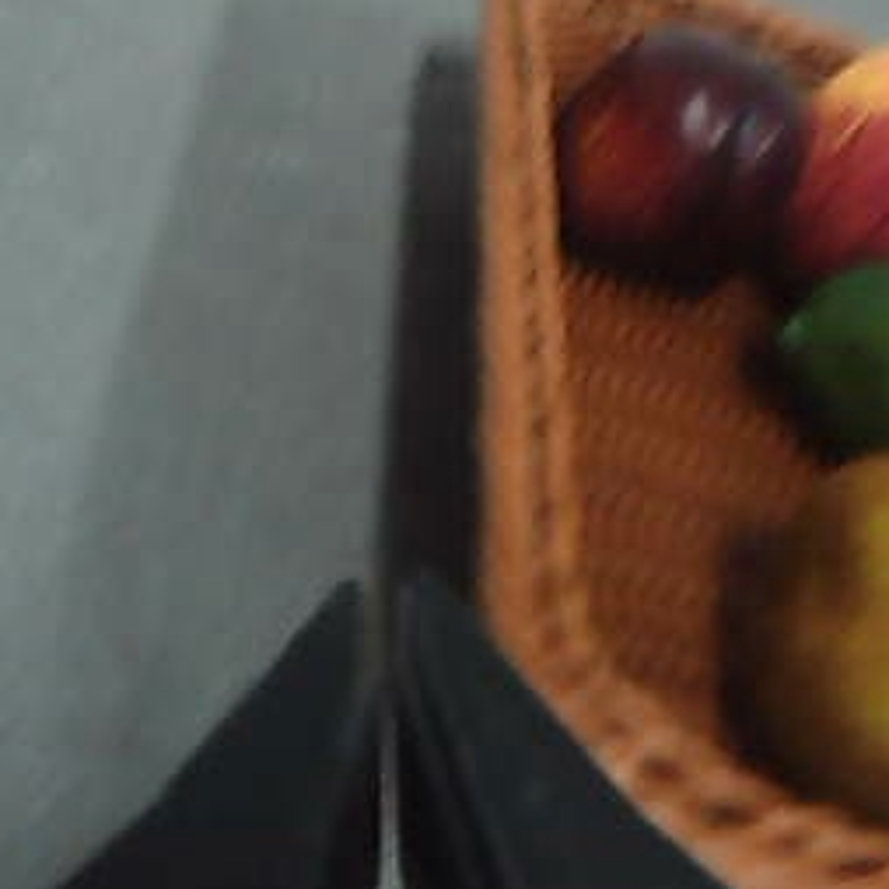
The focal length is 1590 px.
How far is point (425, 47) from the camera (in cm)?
49.6
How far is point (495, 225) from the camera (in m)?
0.31
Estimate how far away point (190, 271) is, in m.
0.36
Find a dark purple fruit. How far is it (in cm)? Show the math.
Location: (687, 134)
Endpoints: (636, 271), (716, 32)
Span in pixels = √((716 − 636)² + (271 − 32)²) = 252 px
Actual span ≈ 6.3 cm
Depth = focal length × actual span ÷ span in pixels = 1590 × 6.3 ÷ 252 = 39.8 cm
